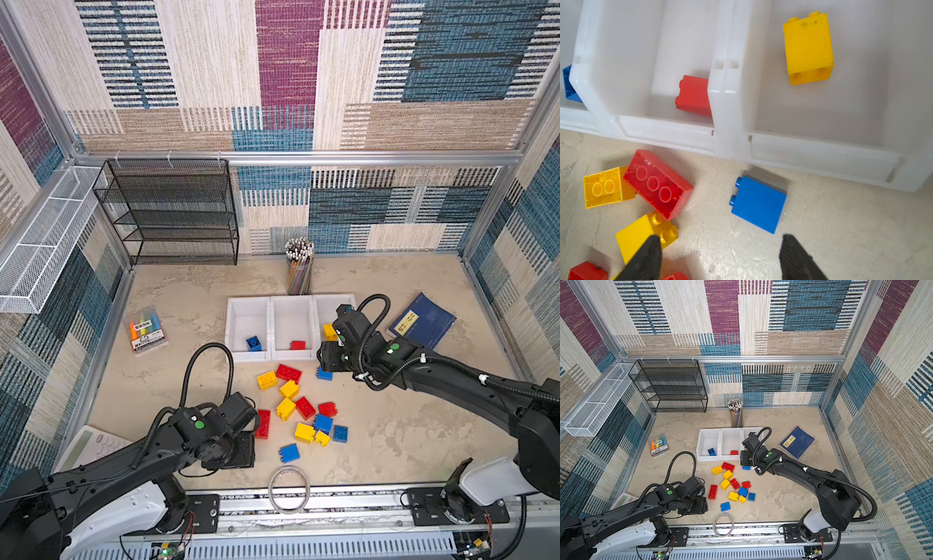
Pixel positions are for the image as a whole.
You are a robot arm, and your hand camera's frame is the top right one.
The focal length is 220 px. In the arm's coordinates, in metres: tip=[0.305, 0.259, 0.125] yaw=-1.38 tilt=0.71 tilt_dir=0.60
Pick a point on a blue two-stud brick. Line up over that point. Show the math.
Blue two-stud brick: at (759, 203)
Going straight down, the gripper lands at: (756, 209)
Error right in the picture ≈ 0.003 m
Error up in the picture ≈ 0.006 m
Picture right, in the arm's axes = (cos(yaw), sin(yaw)) = (cos(-1.38), sin(-1.38)) = (0.190, -0.982)
Picture up, in the arm's axes = (-sin(yaw), cos(yaw)) = (0.982, 0.190)
Move = error right × picture right + error up × picture up = 0.003 × (0.190, -0.982) + 0.006 × (0.982, 0.190) = (0.006, -0.002) m
Target = tip + move = (0.305, 0.259) + (0.006, -0.002) = (0.311, 0.257) m
Distance to move = √(0.006² + (-0.002)²) = 0.006 m
Lined up before moving (within 0.02 m)? 0.006 < 0.02, so yes
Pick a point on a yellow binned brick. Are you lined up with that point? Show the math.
Yellow binned brick: at (808, 49)
Going straight down, the gripper lands at: (756, 209)
Error right in the picture ≈ 0.047 m
Error up in the picture ≈ 0.113 m
Picture right, in the arm's axes = (cos(yaw), sin(yaw)) = (cos(-1.38), sin(-1.38)) = (0.190, -0.982)
Picture up, in the arm's axes = (-sin(yaw), cos(yaw)) = (0.982, 0.190)
Move = error right × picture right + error up × picture up = 0.047 × (0.190, -0.982) + 0.113 × (0.982, 0.190) = (0.120, -0.025) m
Target = tip + move = (0.305, 0.259) + (0.120, -0.025) = (0.425, 0.234) m
Distance to move = √(0.120² + (-0.025)²) = 0.123 m
Lined up (within 0.02 m)? 0.123 ≥ 0.02, so no
